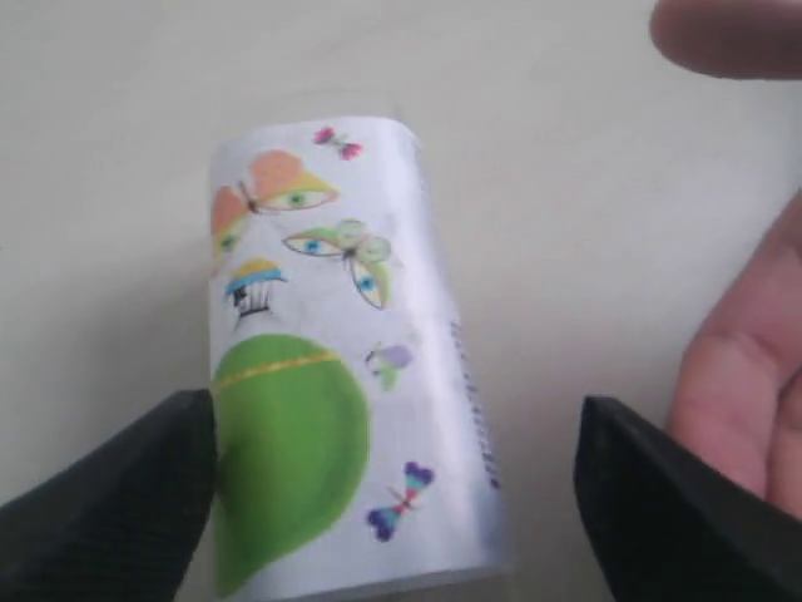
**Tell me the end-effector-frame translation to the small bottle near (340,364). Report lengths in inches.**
left by 0.5 in; up by 0.4 in; forward by 0.4 in

